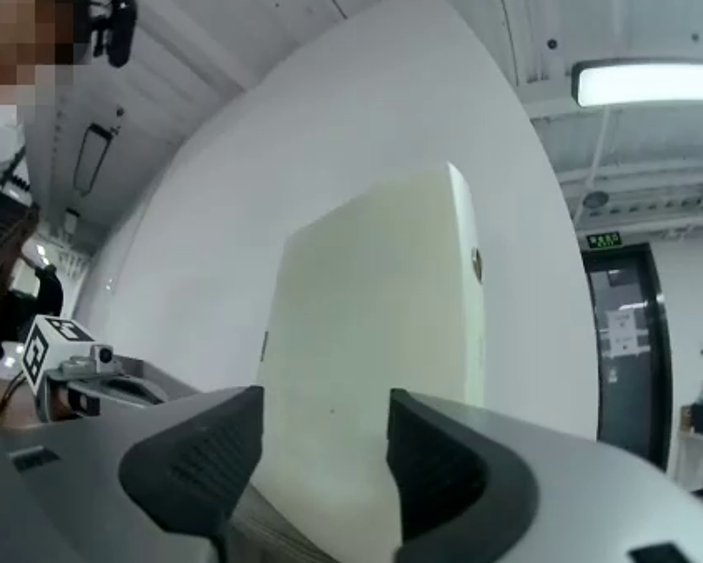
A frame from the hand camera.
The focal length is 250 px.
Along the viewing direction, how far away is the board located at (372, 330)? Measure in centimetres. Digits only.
20.0
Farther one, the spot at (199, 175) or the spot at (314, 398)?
spot at (199, 175)
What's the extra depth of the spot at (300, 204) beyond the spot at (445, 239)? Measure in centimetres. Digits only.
29.8
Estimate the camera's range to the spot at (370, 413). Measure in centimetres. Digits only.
18.0
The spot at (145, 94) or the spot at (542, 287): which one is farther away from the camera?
spot at (145, 94)
